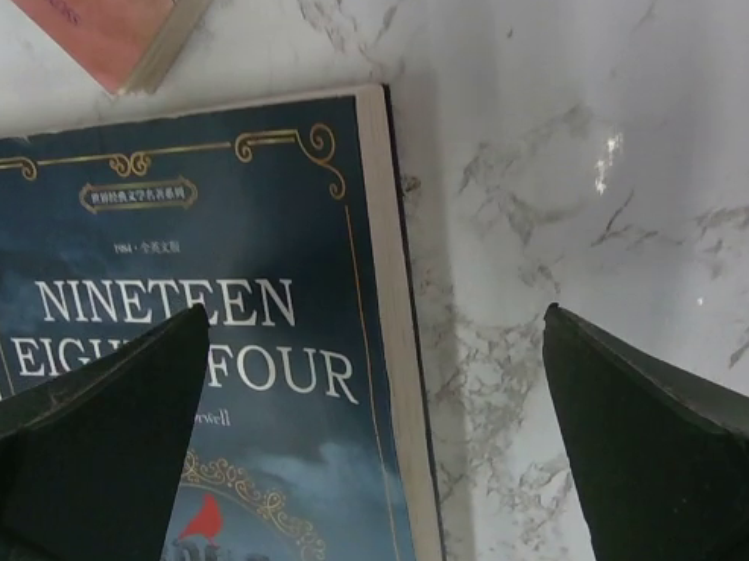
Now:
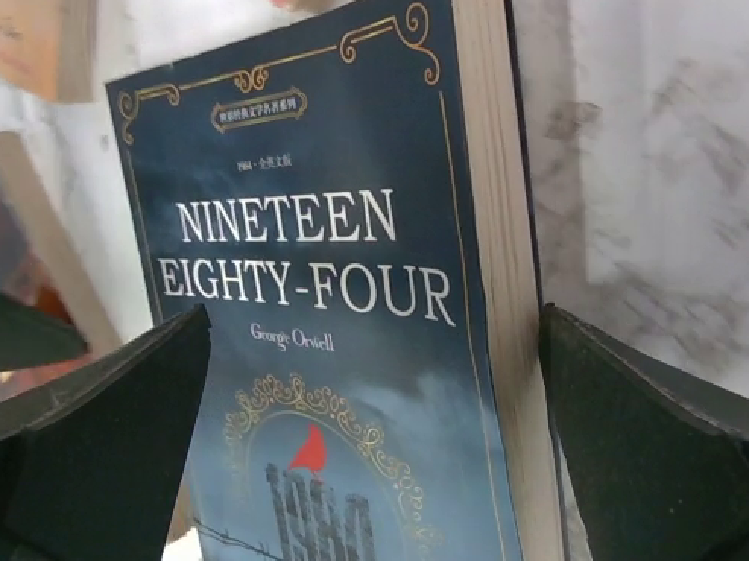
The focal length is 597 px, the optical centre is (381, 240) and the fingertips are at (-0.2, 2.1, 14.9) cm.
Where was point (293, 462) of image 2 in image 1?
[185, 531]
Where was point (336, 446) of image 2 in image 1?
[234, 512]
